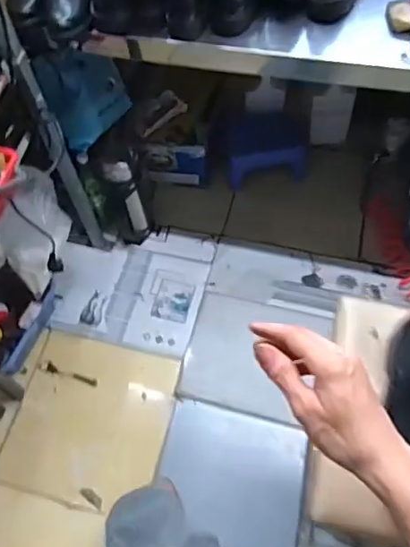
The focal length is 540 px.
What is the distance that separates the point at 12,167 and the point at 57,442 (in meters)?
0.77

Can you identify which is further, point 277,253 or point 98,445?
point 277,253

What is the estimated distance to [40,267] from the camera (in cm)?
139.8

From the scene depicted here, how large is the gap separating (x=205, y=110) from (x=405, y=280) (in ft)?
2.70

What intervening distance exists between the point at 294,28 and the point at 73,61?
0.59 meters

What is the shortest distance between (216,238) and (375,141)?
23.90 inches

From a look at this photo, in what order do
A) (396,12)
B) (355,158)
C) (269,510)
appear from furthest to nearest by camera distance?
(355,158) → (269,510) → (396,12)

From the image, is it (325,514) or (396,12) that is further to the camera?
(396,12)

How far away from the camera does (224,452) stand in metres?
1.40

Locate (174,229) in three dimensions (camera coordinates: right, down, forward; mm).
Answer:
(-103, -147, 1795)

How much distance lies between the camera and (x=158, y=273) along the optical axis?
1.68m

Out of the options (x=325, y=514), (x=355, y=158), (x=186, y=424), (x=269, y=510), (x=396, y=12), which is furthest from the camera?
(x=355, y=158)

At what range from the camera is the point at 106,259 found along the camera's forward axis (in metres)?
1.72

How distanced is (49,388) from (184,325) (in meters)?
0.41

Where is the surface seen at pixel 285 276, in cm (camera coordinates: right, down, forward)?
(23.7, 0.5, 163.3)

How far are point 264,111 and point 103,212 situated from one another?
621 millimetres

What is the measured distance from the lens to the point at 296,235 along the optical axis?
1732 millimetres

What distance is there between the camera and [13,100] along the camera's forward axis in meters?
1.20

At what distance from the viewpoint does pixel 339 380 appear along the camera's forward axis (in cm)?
40.3

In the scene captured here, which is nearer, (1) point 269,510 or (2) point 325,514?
(2) point 325,514

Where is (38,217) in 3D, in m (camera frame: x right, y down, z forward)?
(-0.388, -0.132, 1.246)

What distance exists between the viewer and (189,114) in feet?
5.52

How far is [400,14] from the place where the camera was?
3.112 ft
